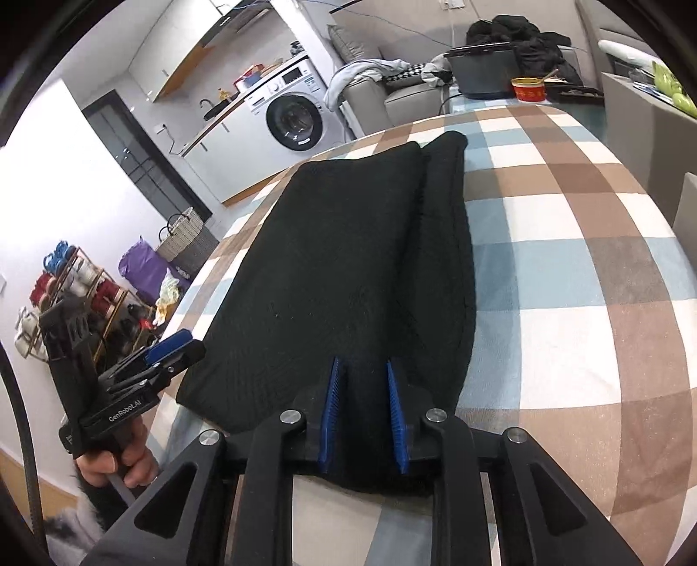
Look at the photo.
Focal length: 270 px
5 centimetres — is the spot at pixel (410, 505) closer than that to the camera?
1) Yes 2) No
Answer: 2
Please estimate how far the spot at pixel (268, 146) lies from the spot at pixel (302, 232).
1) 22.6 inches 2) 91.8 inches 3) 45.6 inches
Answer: 2
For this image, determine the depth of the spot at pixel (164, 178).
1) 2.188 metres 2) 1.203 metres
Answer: 1
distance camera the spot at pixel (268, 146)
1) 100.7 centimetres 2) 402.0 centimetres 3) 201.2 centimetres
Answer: 3
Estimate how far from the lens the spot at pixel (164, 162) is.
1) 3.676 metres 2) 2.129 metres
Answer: 2
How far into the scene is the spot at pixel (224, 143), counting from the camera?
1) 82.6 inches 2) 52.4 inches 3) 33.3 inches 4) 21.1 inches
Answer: 1
